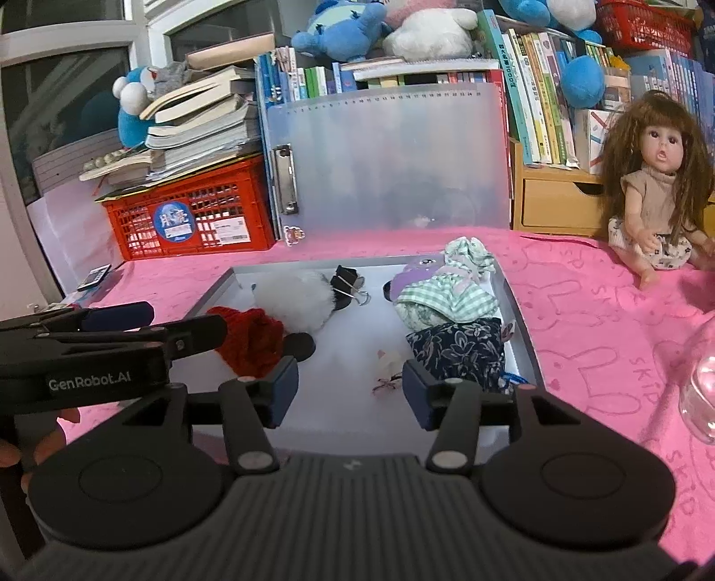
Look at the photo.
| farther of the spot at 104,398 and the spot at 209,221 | The spot at 209,221. |
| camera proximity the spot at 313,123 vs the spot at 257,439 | The spot at 257,439. |
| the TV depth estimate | No TV in view. |
